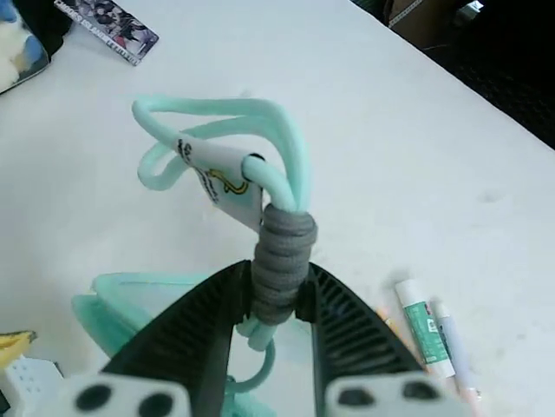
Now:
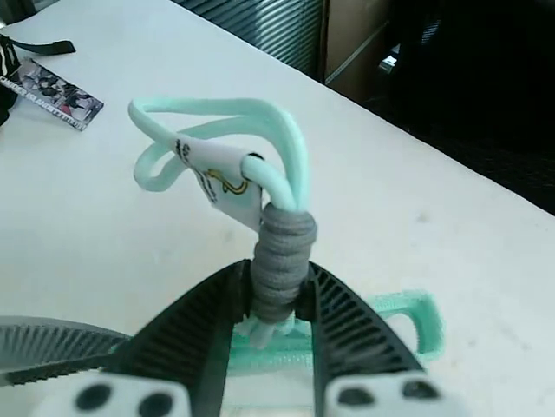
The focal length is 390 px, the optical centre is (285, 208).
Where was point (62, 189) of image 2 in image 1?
[114, 127]
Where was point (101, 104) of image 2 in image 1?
[156, 37]
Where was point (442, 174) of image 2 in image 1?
[517, 149]
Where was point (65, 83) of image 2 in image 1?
[121, 11]
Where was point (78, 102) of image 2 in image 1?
[133, 33]
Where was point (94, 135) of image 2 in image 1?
[147, 71]
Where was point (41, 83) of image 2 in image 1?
[97, 10]
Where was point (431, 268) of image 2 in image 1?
[489, 252]
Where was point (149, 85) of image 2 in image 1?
[207, 20]
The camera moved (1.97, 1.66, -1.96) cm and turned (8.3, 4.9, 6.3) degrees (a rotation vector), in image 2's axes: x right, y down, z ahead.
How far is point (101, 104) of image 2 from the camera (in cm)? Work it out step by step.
In image 1: (156, 37)
Lens distortion: small
Corrected for the turn = (156, 37) rotated by (-8.3, -4.9, -6.3) degrees = (110, 113)
Parallax in x = 110 − 101 = 9 px, too small to triangulate
Estimated depth ≈ 47.7 cm
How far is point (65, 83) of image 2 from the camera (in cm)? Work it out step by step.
In image 1: (121, 11)
Lens distortion: small
Corrected for the turn = (121, 11) rotated by (-8.3, -4.9, -6.3) degrees = (73, 91)
Parallax in x = 73 − 65 = 8 px, too small to triangulate
Estimated depth ≈ 47.2 cm
